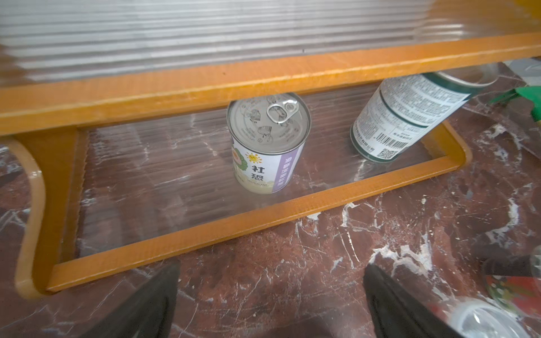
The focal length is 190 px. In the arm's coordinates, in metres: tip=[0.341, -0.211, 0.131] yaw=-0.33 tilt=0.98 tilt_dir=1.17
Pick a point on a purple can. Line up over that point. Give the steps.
Purple can: pixel (268, 142)
Going straight down, the gripper lands at: (257, 278)
Offset right in the image: about 0.001 m
Offset up in the image: about 0.091 m
Image right, in the arm's axes = (cos(yaw), sin(yaw)) = (cos(-0.33), sin(-0.33)) = (0.946, -0.324)
Image up, in the arm's axes = (-sin(yaw), cos(yaw)) = (0.324, 0.946)
Move = offset right * image right + offset up * image up = 0.001 * (0.946, -0.324) + 0.091 * (0.324, 0.946) = (0.030, 0.086) m
Goal = tip + move = (0.341, -0.211) + (0.030, 0.086) = (0.371, -0.125) m
Distance to move = sqrt(0.030^2 + 0.086^2) = 0.091 m
Lined up before the move (within 0.02 m)? 0.091 >= 0.02, so no
